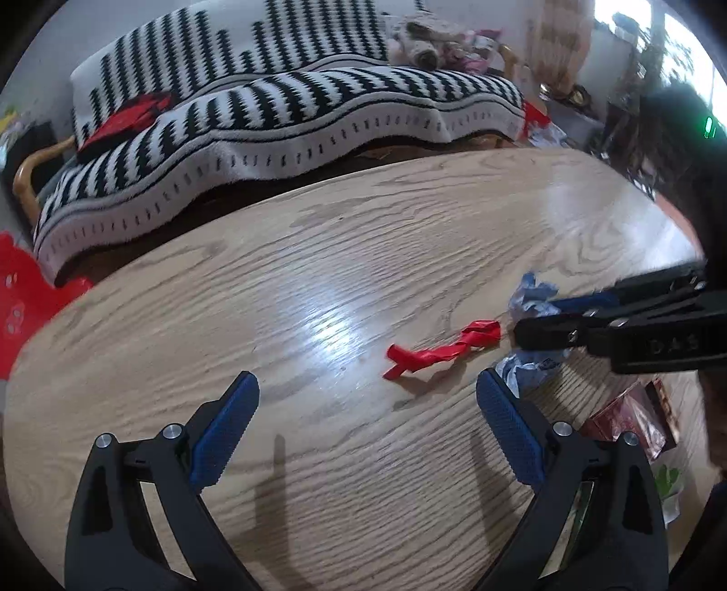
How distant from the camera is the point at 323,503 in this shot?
0.362 feet

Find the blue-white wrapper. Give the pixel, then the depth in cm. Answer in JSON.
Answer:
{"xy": [530, 300], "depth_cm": 14.7}

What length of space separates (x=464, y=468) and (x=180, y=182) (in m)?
0.668

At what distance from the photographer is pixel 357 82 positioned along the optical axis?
0.551m

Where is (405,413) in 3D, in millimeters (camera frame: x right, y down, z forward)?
(22, 64, 140)

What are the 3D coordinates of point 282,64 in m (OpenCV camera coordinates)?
(-0.301, -0.843, 0.729)

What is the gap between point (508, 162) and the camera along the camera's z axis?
0.326 metres

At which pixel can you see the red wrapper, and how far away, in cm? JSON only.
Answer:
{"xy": [441, 349], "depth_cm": 14.5}

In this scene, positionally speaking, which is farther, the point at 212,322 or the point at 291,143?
the point at 291,143

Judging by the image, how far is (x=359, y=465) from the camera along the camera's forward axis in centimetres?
12.3

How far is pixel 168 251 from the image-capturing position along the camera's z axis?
0.728 feet

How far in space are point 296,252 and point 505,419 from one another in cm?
18.5

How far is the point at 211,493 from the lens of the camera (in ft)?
0.352

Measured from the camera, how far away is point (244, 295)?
0.620 feet

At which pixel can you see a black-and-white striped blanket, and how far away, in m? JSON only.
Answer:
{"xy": [282, 113], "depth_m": 0.505}

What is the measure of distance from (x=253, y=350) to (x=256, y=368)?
0.013 m

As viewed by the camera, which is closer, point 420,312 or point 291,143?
point 420,312

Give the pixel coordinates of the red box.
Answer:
[631, 418]

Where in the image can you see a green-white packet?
(666, 486)

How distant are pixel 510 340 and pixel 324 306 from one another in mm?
127

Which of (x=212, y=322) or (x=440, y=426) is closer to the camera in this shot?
(x=440, y=426)

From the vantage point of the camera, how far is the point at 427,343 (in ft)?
0.544
